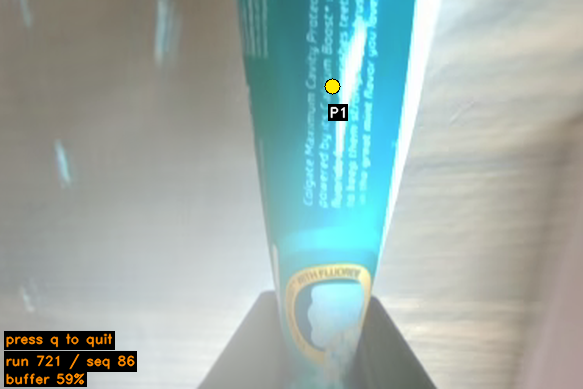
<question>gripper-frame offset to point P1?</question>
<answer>0.002 metres right, 0.050 metres up and 0.013 metres back</answer>
